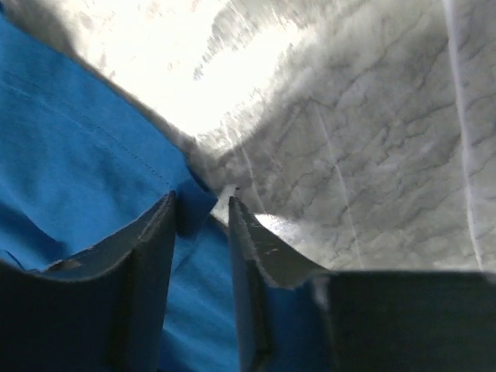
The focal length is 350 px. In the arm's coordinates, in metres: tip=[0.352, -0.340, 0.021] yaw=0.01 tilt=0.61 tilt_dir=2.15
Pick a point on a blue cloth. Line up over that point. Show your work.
Blue cloth: at (39, 125)
Where the gripper would land: (202, 202)
Gap right in the picture ~ -0.077 m
Gap up in the picture ~ 0.029 m
Picture right, in the arm's axes = (cos(yaw), sin(yaw)) = (cos(0.01), sin(0.01)) = (1.000, 0.010)
Picture up, in the arm's axes = (-sin(yaw), cos(yaw)) = (-0.010, 1.000)
Move = gap right * picture right + gap up * picture up = -0.077 * (1.000, 0.010) + 0.029 * (-0.010, 1.000) = (-0.077, 0.028) m
Goal = tip + move = (0.352, -0.340) + (-0.077, 0.028) = (0.275, -0.312) m
Length of the move = sqrt((-0.077)**2 + 0.028**2) = 0.082 m
Lined up to begin with (within 0.02 m)? 0.082 >= 0.02, so no
